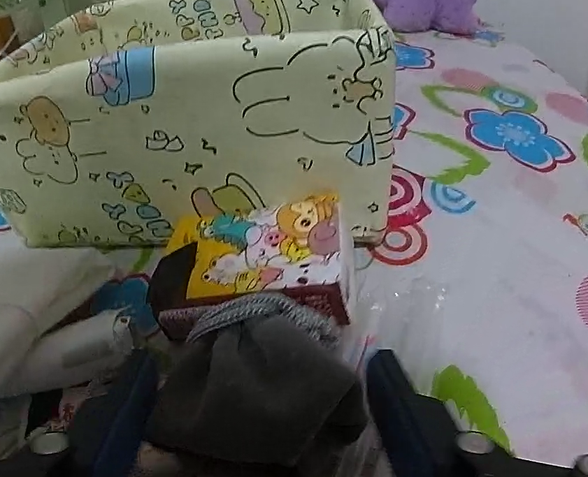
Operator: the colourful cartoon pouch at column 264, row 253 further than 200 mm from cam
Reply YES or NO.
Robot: NO
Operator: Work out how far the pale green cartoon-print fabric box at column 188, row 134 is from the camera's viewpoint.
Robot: Approx. 154 mm
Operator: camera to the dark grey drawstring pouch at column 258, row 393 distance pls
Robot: Approx. 92 mm
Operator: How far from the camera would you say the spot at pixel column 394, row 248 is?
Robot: Approx. 192 mm
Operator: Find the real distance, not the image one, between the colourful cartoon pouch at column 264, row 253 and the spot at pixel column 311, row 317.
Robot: Approx. 43 mm
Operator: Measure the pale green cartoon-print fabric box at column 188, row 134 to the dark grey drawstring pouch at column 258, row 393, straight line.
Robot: Approx. 101 mm
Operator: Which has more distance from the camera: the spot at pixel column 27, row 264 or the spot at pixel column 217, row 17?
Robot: The spot at pixel column 217, row 17
